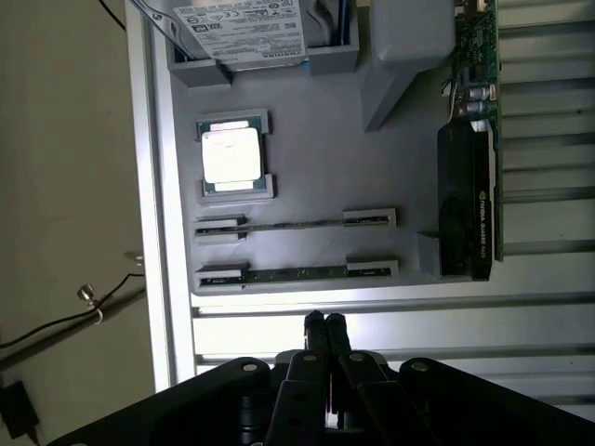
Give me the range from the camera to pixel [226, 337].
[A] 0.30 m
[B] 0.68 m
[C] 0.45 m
A
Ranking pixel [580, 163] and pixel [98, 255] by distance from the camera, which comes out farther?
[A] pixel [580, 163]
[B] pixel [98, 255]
B
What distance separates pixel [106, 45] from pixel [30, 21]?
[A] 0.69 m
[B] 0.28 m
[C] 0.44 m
B
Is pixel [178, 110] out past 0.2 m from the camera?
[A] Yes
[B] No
A
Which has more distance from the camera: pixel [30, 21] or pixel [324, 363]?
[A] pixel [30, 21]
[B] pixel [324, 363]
A
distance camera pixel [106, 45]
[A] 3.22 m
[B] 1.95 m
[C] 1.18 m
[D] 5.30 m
C
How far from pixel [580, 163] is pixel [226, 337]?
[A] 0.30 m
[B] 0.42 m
A
